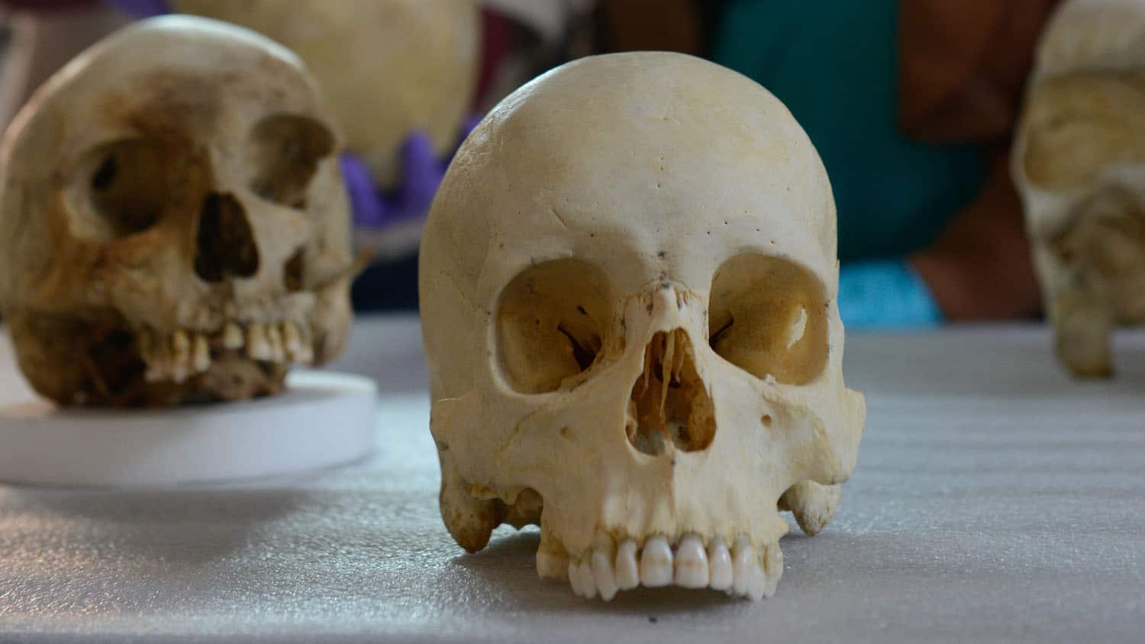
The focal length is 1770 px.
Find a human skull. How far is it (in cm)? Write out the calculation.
Position in the image: (640, 327)
Opposite edges: (617, 57), (659, 584)
Size in the image = sqrt((659 - 617)**2 + (584 - 57)**2) = 529 px
Actual size ~ 17.0 cm
Depth = focal length * actual size / size in the image = 1770 * 17.0 / 529 = 56.9 cm
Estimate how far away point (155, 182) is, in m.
0.815
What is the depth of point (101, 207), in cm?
80.7
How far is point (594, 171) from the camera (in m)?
0.564
